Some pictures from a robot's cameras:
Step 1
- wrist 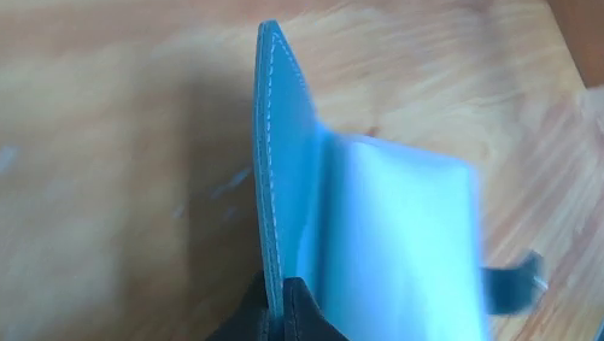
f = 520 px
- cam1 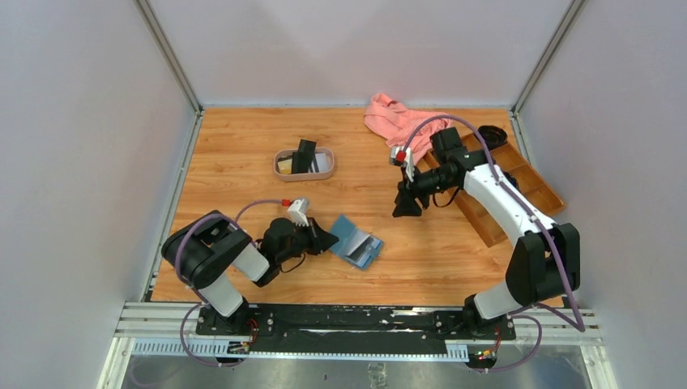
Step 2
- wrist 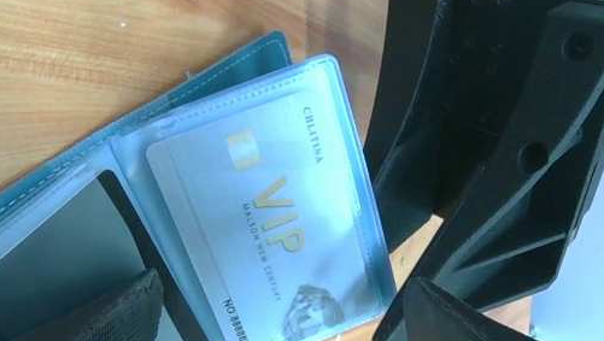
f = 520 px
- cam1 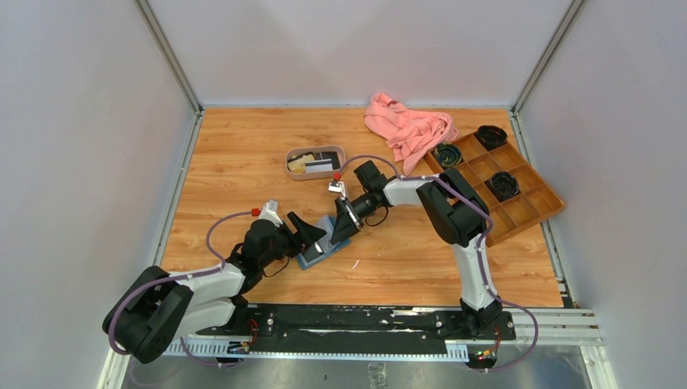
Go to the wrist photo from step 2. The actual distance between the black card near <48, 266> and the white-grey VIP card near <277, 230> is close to 6 cm.
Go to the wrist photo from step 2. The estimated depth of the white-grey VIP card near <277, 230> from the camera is 15 cm.
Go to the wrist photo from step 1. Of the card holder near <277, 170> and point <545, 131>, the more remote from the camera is point <545, 131>.
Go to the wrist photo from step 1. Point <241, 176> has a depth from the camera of 17 cm.
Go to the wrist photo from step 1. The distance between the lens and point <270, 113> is 13 cm.
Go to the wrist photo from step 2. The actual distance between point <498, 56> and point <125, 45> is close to 12 cm.
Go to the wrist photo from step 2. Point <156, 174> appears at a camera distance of 14 cm.
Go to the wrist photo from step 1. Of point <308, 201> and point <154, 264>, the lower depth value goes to point <154, 264>.
